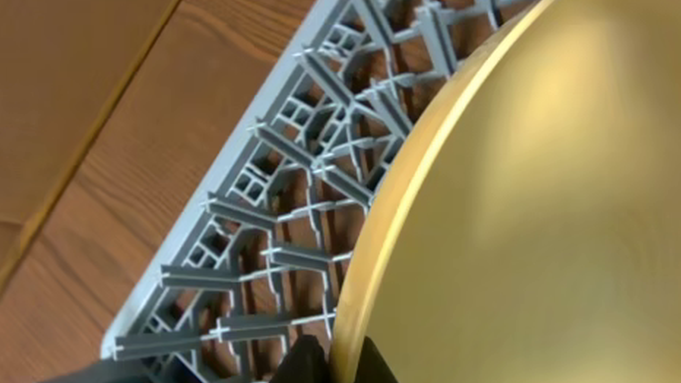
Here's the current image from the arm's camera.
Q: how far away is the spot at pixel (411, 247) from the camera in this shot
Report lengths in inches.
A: Estimated at 5 inches.
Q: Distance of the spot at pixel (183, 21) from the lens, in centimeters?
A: It's roughly 45 centimeters from the lens.
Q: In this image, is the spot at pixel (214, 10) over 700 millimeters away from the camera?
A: No
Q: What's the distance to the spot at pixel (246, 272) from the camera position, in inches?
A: It's roughly 14 inches from the lens.
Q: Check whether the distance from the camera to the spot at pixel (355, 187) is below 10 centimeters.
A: No
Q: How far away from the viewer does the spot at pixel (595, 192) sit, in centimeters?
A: Close to 15 centimeters.
